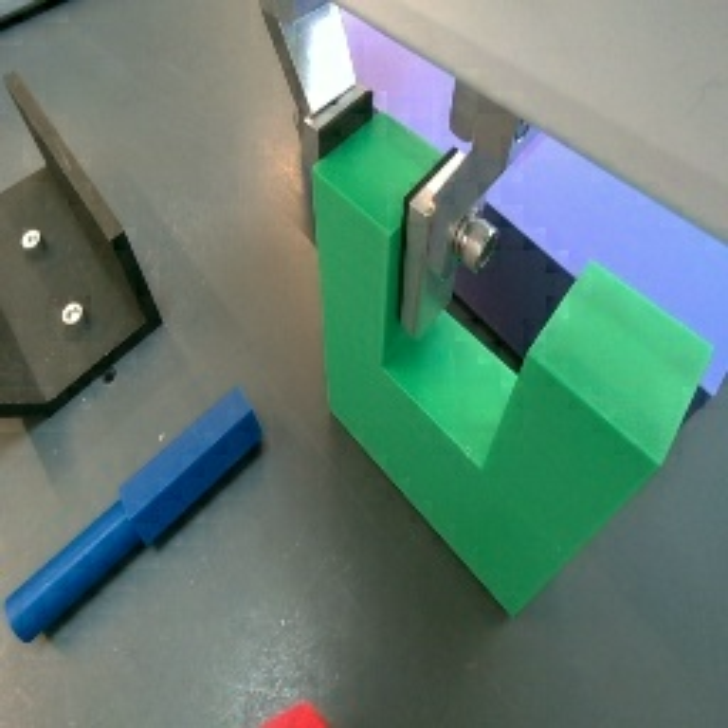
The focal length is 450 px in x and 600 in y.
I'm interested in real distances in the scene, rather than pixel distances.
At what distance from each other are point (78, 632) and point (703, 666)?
0.768 feet

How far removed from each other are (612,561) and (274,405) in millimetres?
152

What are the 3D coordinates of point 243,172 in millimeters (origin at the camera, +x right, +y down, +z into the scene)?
(-69, -88, 272)

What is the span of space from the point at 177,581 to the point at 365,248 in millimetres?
124

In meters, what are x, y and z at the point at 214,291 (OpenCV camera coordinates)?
(-0.074, -0.029, 0.233)

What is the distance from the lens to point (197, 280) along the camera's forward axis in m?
0.237

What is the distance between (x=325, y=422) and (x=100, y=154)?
20.3cm

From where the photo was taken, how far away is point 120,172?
0.889 feet

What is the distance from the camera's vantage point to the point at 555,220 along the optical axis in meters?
0.182

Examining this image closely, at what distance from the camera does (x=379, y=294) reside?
0.132 meters

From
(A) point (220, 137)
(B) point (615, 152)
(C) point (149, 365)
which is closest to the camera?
(B) point (615, 152)

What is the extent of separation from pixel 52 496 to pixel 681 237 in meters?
0.274

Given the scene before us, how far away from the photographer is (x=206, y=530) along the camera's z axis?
0.182 metres

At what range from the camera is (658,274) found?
171 millimetres

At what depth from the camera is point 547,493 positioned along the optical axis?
0.120m

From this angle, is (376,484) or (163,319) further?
(163,319)

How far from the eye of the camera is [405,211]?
11.9 centimetres

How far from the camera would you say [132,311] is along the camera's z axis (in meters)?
0.220

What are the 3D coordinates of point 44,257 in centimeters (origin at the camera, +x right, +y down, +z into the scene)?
(-16.5, -4.2, 23.3)

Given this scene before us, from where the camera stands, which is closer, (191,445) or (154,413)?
(191,445)

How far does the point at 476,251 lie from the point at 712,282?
0.118 metres

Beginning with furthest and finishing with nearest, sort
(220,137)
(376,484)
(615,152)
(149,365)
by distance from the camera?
(220,137)
(149,365)
(376,484)
(615,152)

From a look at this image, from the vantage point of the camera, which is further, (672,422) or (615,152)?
(672,422)
